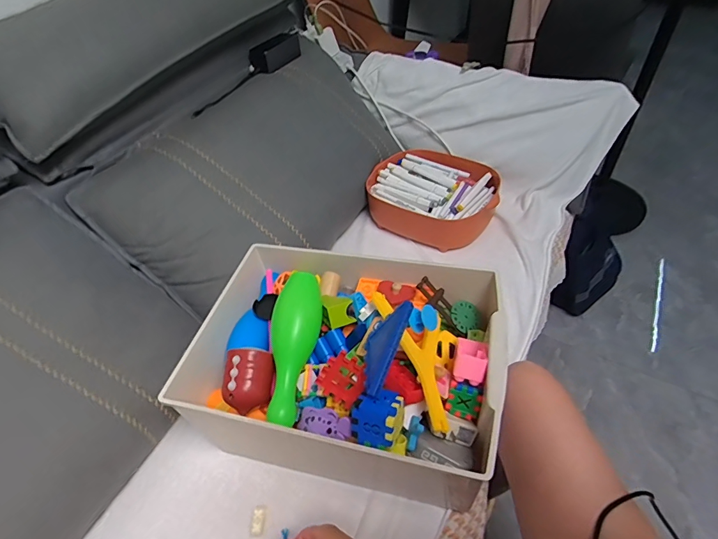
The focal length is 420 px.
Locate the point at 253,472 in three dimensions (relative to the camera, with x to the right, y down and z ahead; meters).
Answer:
(-0.152, 0.293, 0.604)

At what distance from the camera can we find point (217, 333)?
71.1 centimetres

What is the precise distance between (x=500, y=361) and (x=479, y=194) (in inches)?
18.94

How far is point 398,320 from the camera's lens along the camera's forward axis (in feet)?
1.708

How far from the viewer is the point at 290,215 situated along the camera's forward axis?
2.904 feet

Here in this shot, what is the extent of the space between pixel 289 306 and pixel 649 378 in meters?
0.966

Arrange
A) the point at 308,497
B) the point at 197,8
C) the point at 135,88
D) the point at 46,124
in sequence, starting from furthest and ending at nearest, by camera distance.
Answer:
the point at 197,8
the point at 135,88
the point at 46,124
the point at 308,497

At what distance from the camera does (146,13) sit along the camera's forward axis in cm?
75.5

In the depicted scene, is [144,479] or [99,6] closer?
[144,479]

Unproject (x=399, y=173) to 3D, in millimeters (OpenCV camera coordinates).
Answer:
(91, -215, 938)

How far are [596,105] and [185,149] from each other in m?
0.824

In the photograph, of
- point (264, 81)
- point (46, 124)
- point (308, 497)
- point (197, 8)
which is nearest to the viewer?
point (308, 497)

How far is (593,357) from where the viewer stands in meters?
1.085

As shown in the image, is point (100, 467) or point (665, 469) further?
point (665, 469)

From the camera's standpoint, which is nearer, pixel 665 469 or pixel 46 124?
pixel 46 124

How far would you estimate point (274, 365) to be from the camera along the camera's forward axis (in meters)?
0.543

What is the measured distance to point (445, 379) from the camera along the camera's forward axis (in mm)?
538

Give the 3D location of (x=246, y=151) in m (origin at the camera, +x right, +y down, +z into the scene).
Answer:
(-0.234, -0.246, 0.870)

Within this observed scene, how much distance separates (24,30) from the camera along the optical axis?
0.613 metres

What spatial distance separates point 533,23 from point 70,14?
1031 mm

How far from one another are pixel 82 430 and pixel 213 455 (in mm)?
189

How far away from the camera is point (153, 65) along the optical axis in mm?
772

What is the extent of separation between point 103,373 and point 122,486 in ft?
0.552
